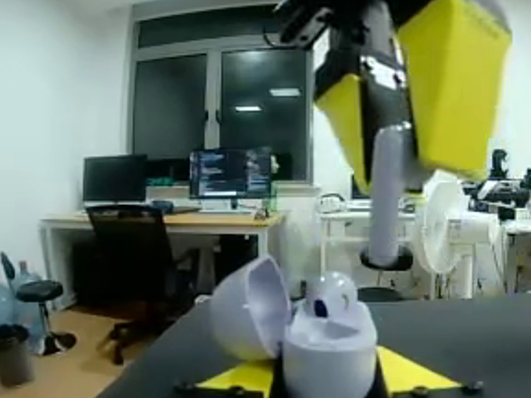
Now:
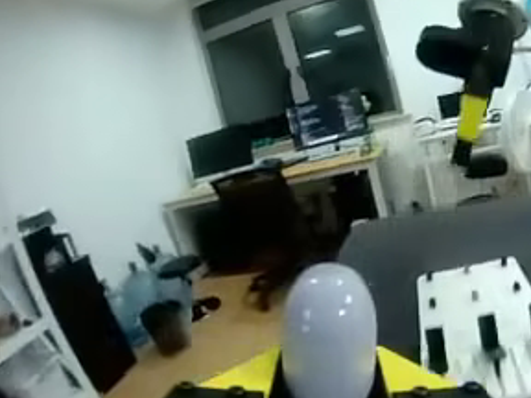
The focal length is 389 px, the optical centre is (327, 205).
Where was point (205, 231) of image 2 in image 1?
[78, 260]
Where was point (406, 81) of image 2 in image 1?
[321, 152]
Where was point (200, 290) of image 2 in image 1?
[57, 322]
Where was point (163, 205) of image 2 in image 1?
[42, 219]
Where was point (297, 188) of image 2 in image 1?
[178, 239]
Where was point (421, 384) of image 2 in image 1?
on the gripper
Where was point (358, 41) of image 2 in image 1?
[290, 104]
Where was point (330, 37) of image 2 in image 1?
[263, 92]
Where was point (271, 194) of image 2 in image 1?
[150, 238]
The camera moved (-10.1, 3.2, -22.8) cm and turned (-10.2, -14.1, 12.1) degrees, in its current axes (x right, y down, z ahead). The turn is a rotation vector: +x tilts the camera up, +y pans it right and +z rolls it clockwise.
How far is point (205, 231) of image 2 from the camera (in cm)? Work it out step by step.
Match in image 1: (78, 260)
Lens distortion: too large to triangulate
Depth ≈ 314.8 cm
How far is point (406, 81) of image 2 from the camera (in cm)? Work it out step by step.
Match in image 1: (321, 152)
Lens distortion: too large to triangulate
Depth ≈ 288.3 cm
